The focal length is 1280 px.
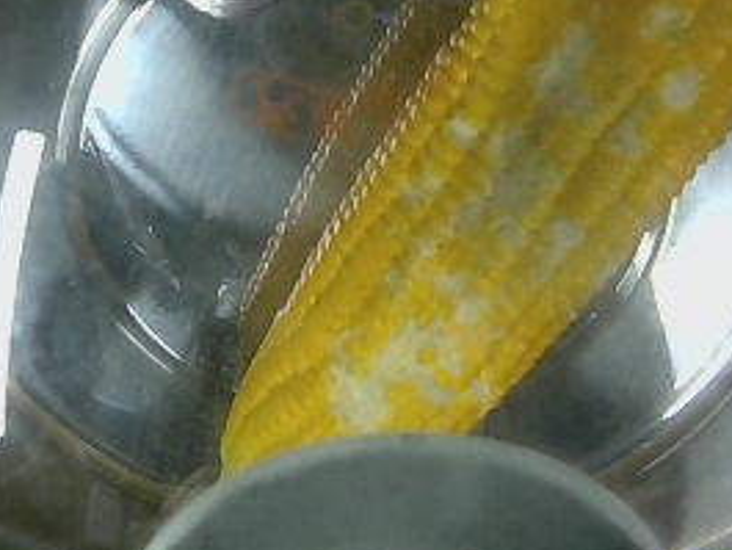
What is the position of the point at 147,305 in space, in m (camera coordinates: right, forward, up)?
(-0.052, 0.306, -0.007)

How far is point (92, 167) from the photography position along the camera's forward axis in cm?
28.9

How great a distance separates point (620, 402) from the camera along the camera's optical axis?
0.307 metres

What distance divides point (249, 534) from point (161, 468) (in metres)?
0.157

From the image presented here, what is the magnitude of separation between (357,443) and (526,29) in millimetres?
92

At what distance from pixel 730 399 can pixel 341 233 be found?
0.333 feet

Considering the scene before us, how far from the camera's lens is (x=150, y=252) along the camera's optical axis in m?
0.303

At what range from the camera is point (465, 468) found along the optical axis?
156mm

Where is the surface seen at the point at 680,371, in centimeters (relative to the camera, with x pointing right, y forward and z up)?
(7.2, 30.1, -2.2)

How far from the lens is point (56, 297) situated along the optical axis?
293 millimetres

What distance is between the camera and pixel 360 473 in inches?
6.15

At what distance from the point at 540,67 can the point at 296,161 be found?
0.094 meters

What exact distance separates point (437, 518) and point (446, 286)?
0.084m

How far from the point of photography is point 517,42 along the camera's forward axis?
8.66 inches

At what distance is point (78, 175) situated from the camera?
0.288 metres

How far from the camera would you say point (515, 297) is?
9.26 inches

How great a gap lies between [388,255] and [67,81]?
0.087 m

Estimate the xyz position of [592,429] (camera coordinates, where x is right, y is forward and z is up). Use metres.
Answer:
(0.053, 0.310, -0.036)
